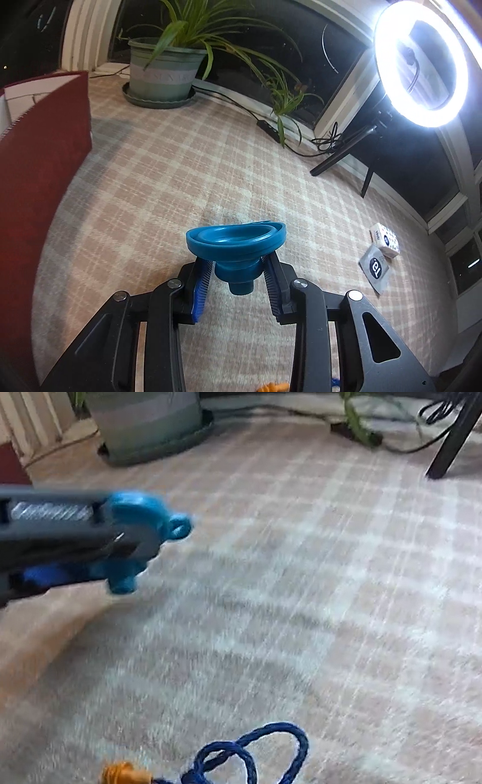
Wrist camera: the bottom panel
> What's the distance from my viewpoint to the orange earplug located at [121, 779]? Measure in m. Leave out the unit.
0.172
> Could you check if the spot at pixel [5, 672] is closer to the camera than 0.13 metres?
no
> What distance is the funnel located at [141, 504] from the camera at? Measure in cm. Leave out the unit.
22.2
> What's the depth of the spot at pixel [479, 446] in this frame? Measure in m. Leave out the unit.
0.402
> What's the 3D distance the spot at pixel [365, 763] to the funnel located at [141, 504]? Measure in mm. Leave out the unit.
162
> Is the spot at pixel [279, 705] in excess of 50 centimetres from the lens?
no
